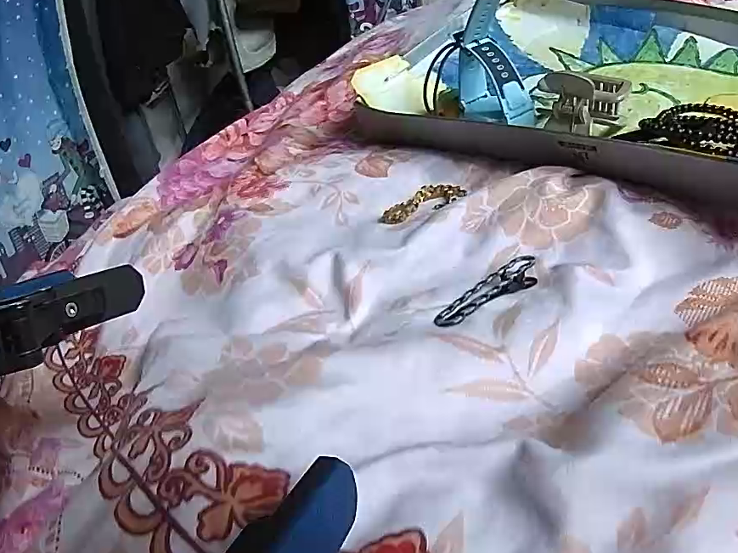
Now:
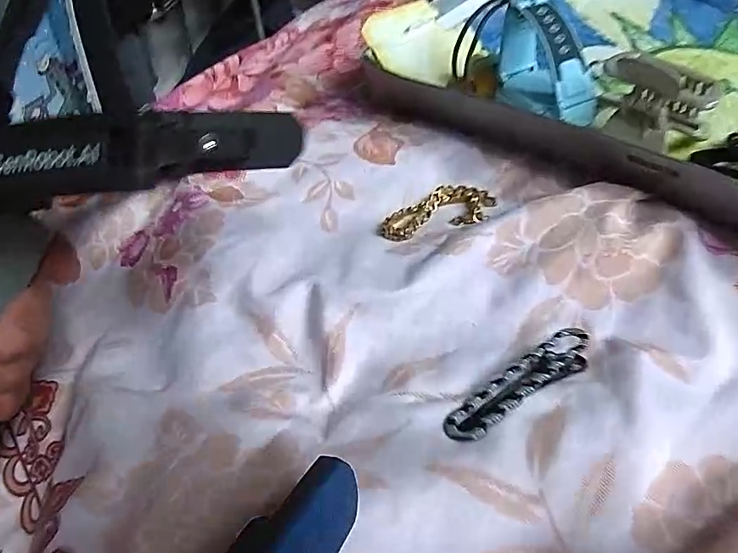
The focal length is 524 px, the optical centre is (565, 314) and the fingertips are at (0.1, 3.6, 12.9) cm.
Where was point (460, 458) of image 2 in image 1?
[446, 332]
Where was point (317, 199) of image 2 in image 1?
[331, 205]
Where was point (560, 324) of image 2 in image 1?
[515, 257]
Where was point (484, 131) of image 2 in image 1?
[454, 146]
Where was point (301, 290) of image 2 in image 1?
[327, 258]
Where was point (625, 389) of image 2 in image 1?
[565, 288]
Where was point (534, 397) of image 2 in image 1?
[498, 300]
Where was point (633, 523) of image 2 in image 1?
[576, 372]
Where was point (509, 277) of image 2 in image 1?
[477, 235]
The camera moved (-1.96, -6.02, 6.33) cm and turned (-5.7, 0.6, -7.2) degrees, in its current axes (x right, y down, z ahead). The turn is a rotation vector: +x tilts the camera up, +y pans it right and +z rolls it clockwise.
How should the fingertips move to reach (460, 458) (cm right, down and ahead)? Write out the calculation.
Same point in image 1: (446, 332)
Lens distortion: small
Without the rotation = (446, 332) rotated by (5.7, -0.6, 7.2) degrees = (442, 264)
Parallax in y = 264 - 458 = -194 px
Pixels from centre = 264 - 314 = -50 px
Depth = (focal length * move down - pixels from centre * move ahead) / parallax = (524 * (-6.02) - (-50) * 6.33) / (-194) = (-3154.48 - (-316.5)) / (-194) = -2837.98 / (-194) = 14.6 cm
Right of the camera ≈ -3.0 cm
Down from the camera ≈ 4.2 cm
From the fingertips = (right, down, depth) - fingertips = (-3.0, 4.2, 14.6) - (0.1, 3.6, 12.9) = (-3.1, 0.6, 1.7) cm
Between the fingers? maybe
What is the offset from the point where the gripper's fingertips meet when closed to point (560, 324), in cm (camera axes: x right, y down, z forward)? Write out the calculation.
Same point in image 1: (515, 257)
Lens distortion: small
Without the rotation = (515, 257) rotated by (5.7, -0.6, 7.2) degrees = (520, 197)
Parallax in y = 197 - 324 = -127 px
Pixels from centre = 197 - 314 = -117 px
Depth = (focal length * move down - pixels from centre * move ahead) / parallax = (524 * (-6.02) - (-117) * 6.33) / (-127) = (-3154.48 - (-740.61)) / (-127) = -2413.87 / (-127) = 19.0 cm
Right of the camera = (x - centre x) * depth / focal length = (560 - 565) * 19.0 / 524 = -0.2 cm
Down from the camera = (y - centre y) * depth / focal length = (324 - 314) * 19.0 / 524 = 0.4 cm
From the fingertips = (right, down, depth) - fingertips = (-0.2, 0.4, 19.0) - (0.1, 3.6, 12.9) = (-0.3, -3.2, 6.1) cm
Between the fingers? no
